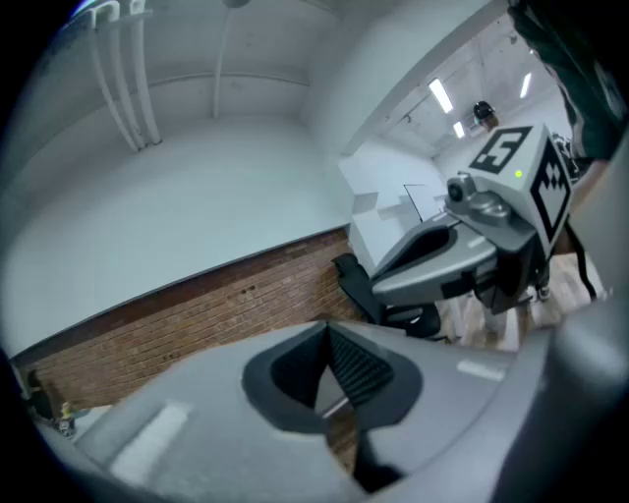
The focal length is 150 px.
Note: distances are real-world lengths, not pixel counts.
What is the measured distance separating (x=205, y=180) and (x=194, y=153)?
34.9 cm

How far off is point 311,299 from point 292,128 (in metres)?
1.969

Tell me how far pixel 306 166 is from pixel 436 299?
5.357ft

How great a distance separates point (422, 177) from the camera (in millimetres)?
2838

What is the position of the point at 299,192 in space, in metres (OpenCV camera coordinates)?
(-0.178, -0.540, 1.311)

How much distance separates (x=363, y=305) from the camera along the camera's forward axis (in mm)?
1057

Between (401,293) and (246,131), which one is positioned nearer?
(401,293)

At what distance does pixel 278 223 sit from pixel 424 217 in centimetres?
204.1

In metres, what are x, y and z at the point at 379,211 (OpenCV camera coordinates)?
(0.770, -0.487, 1.753)

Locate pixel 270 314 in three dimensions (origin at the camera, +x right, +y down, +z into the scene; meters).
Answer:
(-0.374, 0.507, 1.077)

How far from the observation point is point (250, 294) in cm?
105.5

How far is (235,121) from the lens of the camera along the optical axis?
47.13 inches

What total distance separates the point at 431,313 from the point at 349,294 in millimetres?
660

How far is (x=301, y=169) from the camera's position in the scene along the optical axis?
4.561ft

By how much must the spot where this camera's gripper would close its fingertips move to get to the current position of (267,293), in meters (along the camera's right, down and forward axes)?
(-0.409, 0.287, 1.004)

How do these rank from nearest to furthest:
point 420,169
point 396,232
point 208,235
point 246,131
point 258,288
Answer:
point 208,235 < point 258,288 < point 246,131 < point 396,232 < point 420,169

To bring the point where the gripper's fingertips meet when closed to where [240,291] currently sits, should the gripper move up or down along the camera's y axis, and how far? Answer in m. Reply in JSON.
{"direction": "down", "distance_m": 0.259}

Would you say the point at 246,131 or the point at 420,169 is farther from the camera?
the point at 420,169

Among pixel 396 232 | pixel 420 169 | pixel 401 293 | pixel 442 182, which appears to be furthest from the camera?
pixel 442 182

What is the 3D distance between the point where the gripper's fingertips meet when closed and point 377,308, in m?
1.166

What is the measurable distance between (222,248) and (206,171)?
2.278ft

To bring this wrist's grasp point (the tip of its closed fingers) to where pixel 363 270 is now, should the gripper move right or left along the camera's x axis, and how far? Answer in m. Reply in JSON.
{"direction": "right", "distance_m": 0.429}

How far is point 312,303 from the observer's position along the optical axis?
1.241 meters

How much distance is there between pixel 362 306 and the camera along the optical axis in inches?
41.44

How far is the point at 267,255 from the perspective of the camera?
1187 mm

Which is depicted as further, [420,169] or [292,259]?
[420,169]

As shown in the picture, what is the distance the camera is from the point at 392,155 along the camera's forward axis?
2425 millimetres
